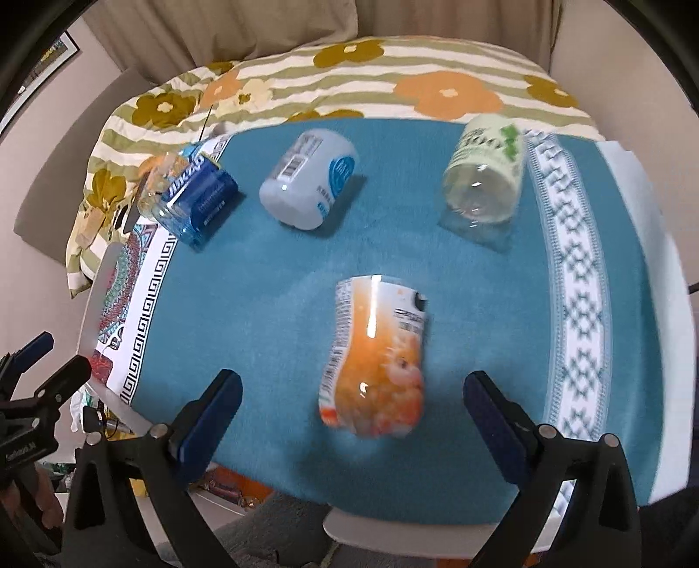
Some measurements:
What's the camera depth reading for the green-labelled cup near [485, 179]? 15.6 cm
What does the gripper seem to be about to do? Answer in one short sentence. It seems to be about to pick up the container between its open jaws.
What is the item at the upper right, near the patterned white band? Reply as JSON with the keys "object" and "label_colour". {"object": "clear plastic container", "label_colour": "pale green"}
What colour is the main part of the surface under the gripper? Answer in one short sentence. It is mostly blue.
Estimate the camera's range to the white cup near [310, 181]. 17.8 cm
